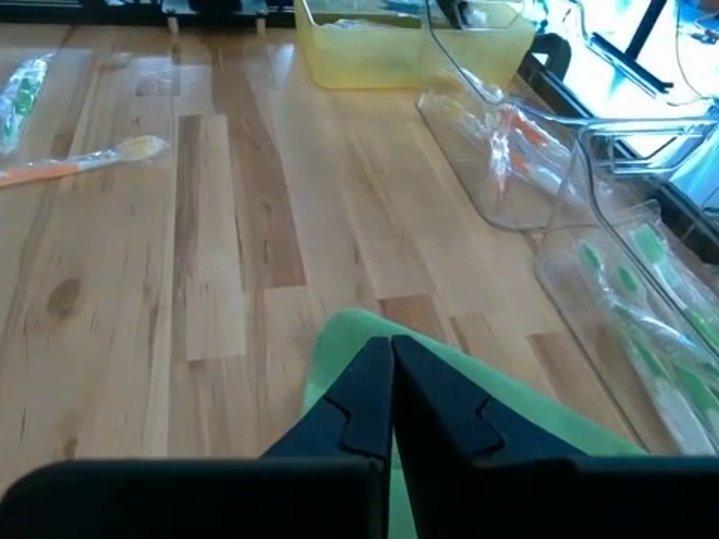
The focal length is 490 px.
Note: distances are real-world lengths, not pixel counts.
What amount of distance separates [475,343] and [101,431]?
21.8cm

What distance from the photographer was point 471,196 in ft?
1.364

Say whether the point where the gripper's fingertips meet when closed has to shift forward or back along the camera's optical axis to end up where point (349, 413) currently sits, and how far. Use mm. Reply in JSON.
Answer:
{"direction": "back", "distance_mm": 41}

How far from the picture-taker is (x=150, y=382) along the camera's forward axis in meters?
0.265

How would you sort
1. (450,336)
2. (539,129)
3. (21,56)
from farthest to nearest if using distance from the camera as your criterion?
(21,56), (539,129), (450,336)

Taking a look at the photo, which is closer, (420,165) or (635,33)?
(420,165)

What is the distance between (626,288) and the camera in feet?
1.118

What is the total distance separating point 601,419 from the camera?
281 mm

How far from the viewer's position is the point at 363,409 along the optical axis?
0.069 meters

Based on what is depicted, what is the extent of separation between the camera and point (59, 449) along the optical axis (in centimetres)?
23.4

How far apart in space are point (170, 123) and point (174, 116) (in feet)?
0.048

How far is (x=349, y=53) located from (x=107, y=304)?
350 millimetres

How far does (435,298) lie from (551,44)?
44.7 cm

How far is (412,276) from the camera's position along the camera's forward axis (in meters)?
0.345

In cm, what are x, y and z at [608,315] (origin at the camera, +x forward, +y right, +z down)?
(33.0, 16.9, 3.1)

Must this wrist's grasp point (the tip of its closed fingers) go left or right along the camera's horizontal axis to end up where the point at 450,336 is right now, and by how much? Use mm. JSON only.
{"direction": "right", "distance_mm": 49}

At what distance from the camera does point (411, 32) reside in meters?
0.498

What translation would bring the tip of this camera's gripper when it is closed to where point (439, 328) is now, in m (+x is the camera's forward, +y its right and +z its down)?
(0.206, 0.043, 0.020)

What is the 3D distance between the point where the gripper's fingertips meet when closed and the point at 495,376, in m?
0.181

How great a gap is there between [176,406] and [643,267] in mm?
320

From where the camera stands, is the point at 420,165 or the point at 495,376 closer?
the point at 495,376

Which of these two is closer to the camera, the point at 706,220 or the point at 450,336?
the point at 450,336

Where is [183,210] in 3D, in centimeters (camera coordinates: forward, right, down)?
(36.6, -13.4, -4.5)

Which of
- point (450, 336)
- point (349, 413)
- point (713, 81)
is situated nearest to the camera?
point (349, 413)

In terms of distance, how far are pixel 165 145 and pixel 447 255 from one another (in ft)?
0.855

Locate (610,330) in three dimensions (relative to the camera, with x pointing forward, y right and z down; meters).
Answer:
(0.326, 0.168, 0.041)

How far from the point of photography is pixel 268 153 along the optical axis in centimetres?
43.0
